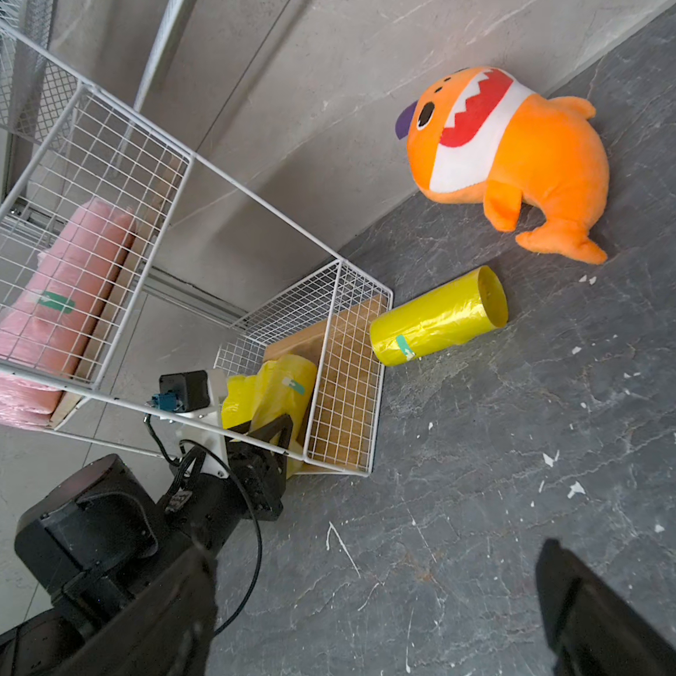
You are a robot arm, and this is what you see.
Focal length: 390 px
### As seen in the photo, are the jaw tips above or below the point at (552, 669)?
Above.

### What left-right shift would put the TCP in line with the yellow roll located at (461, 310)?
6 centimeters to the right.

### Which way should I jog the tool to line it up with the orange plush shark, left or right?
Right.

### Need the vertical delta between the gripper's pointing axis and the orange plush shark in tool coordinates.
8 centimeters up.

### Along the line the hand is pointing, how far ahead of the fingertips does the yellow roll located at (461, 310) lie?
Around 24 centimeters.

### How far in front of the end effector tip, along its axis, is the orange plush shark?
Around 29 centimeters.

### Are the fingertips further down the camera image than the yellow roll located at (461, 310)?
Yes.

